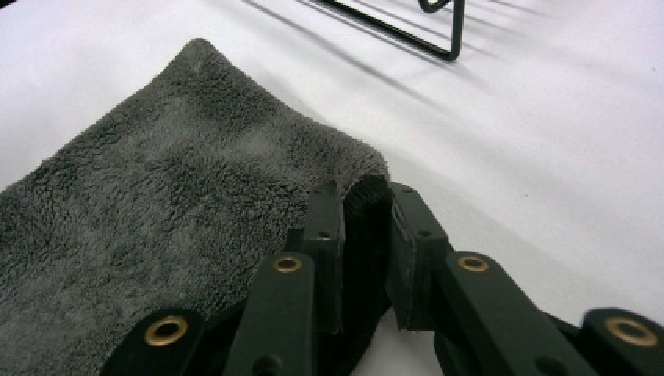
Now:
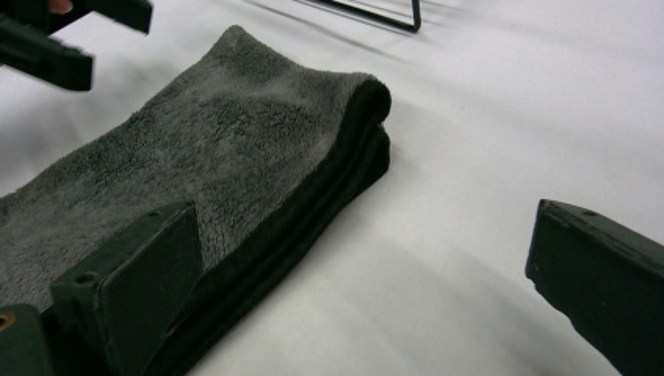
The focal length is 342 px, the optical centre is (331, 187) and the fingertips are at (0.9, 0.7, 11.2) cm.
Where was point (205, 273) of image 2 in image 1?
out of view
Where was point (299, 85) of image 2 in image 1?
[291, 145]
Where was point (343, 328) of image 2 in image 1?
out of view
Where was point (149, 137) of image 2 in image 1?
[72, 205]
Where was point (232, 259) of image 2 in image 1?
out of view
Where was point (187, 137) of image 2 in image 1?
[126, 217]
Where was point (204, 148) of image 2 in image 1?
[152, 238]
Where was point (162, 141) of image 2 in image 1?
[91, 217]
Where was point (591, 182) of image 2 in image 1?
out of view
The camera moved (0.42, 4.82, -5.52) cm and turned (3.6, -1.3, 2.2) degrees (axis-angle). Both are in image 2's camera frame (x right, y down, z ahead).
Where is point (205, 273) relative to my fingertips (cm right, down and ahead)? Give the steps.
Same point in image 1: out of view, so can't triangulate
Depth by eye ≈ 13.3 cm
Right of the camera = (x − centre x) × depth / focal length = (205 − 331) × 13.3 / 342 = -4.9 cm
Down from the camera = (y − centre y) × depth / focal length = (273 − 187) × 13.3 / 342 = 3.3 cm
From the fingertips = (right, down, depth) − fingertips = (-4.9, 3.3, 13.3) − (0.9, 0.7, 11.2) = (-5.8, 2.6, 2.1) cm
Is that point where the fingertips would close? no
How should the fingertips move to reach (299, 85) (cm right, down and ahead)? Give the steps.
Same point in image 1: (291, 145)
Lens distortion: small
Without the rotation = (291, 145) rotated by (-3.6, 1.3, -2.2) degrees = (298, 168)
Disparity in y = 168 − 85 = 83 px
Pixels from centre = 168 − 187 = -19 px
Depth = (focal length × move down − pixels from centre × move ahead) / disparity = (342 × 4.82 − (-19) × (-5.52)) / 83 = (1648.44 − 104.88) / 83 = 1543.56 / 83 = 18.6 cm
Right of the camera = (x − centre x) × depth / focal length = (299 − 331) × 18.6 / 342 = -1.7 cm
Down from the camera = (y − centre y) × depth / focal length = (85 − 187) × 18.6 / 342 = -5.5 cm
From the fingertips = (right, down, depth) − fingertips = (-1.7, -5.5, 18.6) − (0.9, 0.7, 11.2) = (-2.6, -6.2, 7.4) cm
Is that point where the fingertips would close? no
